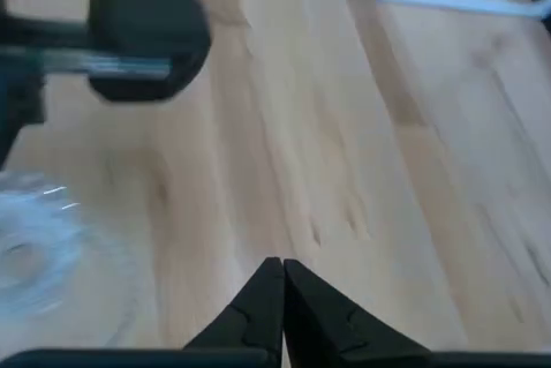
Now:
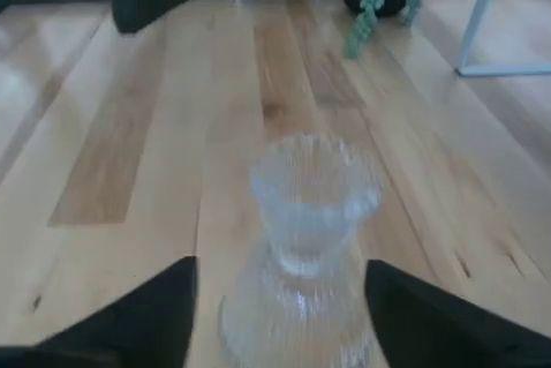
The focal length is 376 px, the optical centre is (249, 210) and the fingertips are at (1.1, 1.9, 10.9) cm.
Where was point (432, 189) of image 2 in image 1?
[300, 150]
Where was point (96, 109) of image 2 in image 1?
out of view
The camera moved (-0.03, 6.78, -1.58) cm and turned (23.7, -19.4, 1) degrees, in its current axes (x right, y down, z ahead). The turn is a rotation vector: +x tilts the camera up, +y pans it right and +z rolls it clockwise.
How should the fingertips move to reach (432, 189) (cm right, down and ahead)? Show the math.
Same point in image 1: (300, 150)
Lens distortion: small
Without the rotation = (300, 150) rotated by (-23.7, 19.4, -1) degrees = (446, 310)
Disparity in y = 310 - 189 = 121 px
Pixels from centre = 310 - 210 = 100 px
Depth = (focal length * move down - pixels from centre * move ahead) / disparity = (376 * 6.78 - 100 * (-1.58)) / 121 = (2549.28 - (-158)) / 121 = 2707.28 / 121 = 22.4 cm
Right of the camera = (x - centre x) * depth / focal length = (432 - 249) * 22.4 / 376 = 10.9 cm
Down from the camera = (y - centre y) * depth / focal length = (189 - 210) * 22.4 / 376 = -1.3 cm
From the fingertips = (right, down, depth) - fingertips = (10.9, -1.3, 22.4) - (1.1, 1.9, 10.9) = (9.8, -3.2, 11.5) cm
Between the fingers? no
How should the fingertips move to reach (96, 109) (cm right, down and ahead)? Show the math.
Same point in image 1: out of view, so can't triangulate
Estimated depth ~ 30.4 cm
Right of the camera = (x - centre x) * depth / focal length = (96 - 249) * 30.4 / 376 = -12.4 cm
Down from the camera = (y - centre y) * depth / focal length = (109 - 210) * 30.4 / 376 = -8.2 cm
From the fingertips = (right, down, depth) - fingertips = (-12.4, -8.2, 30.4) - (1.1, 1.9, 10.9) = (-13.5, -10.1, 19.5) cm
Between the fingers? no
